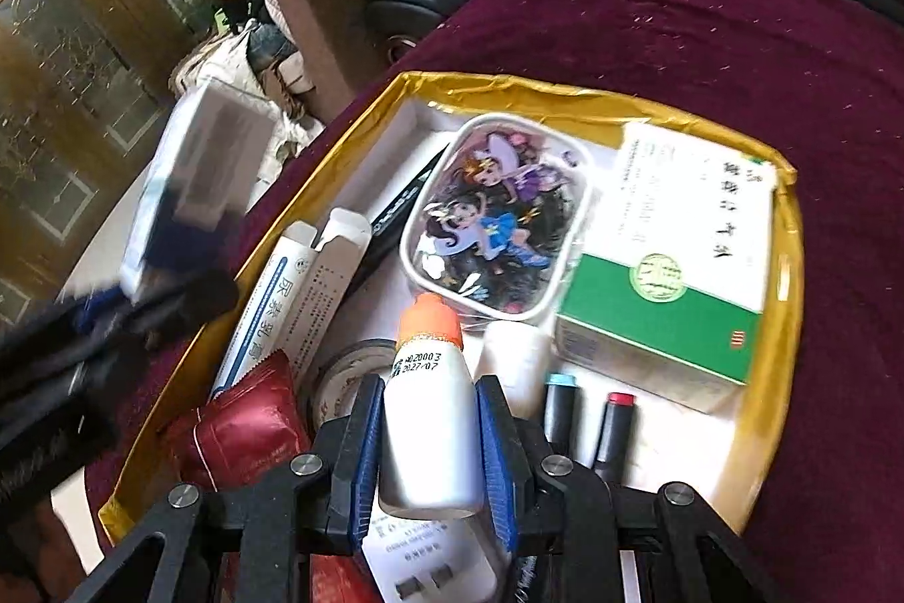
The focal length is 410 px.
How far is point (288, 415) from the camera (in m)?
0.149
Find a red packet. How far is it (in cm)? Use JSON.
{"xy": [245, 440], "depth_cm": 14.6}
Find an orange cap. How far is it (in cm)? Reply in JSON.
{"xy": [431, 322], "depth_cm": 12.8}
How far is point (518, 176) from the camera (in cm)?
17.1
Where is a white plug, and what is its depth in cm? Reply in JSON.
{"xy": [431, 566], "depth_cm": 10.9}
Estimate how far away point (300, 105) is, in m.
1.473
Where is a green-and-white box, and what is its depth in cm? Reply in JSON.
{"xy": [672, 273], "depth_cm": 11.9}
